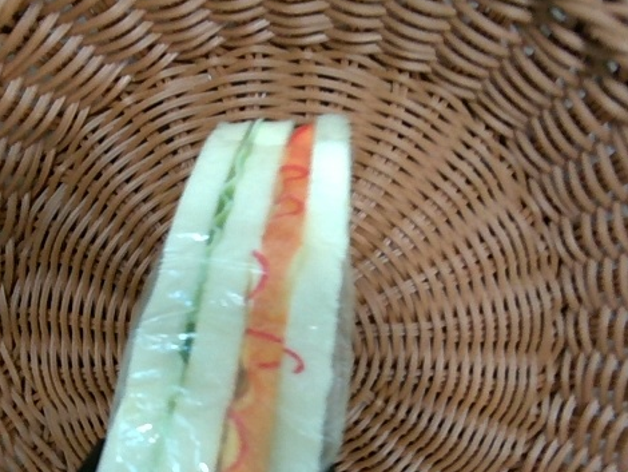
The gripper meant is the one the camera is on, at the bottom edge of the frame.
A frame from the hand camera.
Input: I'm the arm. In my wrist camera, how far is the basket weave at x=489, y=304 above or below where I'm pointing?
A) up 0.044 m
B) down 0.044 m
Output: A
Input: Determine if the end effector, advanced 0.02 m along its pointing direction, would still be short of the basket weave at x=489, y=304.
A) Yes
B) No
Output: A
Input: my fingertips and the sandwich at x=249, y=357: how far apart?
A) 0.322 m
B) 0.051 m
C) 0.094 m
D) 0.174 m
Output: B
